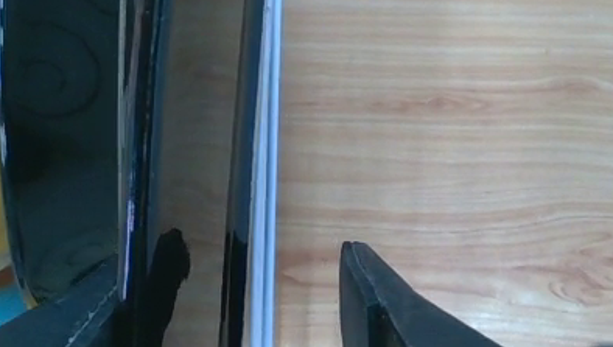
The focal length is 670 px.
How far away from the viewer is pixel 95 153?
0.500ft

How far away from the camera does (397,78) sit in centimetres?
32.5

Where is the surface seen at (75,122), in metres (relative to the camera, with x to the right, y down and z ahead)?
(-0.051, -0.011, 0.146)

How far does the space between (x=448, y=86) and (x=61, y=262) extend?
8.43 inches

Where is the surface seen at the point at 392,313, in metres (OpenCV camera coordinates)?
(0.012, 0.020, 0.098)

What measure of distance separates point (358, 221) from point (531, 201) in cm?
8.1

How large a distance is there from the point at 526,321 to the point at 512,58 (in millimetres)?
124

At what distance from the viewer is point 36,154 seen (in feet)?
0.475

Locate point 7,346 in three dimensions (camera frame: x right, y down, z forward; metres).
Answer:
(-0.038, 0.022, 0.082)

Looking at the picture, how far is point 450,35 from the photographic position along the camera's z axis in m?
0.325

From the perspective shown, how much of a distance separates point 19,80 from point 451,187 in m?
0.227

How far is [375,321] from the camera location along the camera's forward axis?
0.099m

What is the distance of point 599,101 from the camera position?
31.9cm

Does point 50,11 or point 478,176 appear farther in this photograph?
point 478,176

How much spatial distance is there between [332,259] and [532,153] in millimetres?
107

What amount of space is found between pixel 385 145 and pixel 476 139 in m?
0.043

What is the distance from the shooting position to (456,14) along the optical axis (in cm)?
32.6

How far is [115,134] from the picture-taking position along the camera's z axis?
153 mm

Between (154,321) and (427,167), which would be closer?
(154,321)

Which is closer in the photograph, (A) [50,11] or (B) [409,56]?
(A) [50,11]

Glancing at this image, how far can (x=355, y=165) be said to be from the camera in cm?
32.4
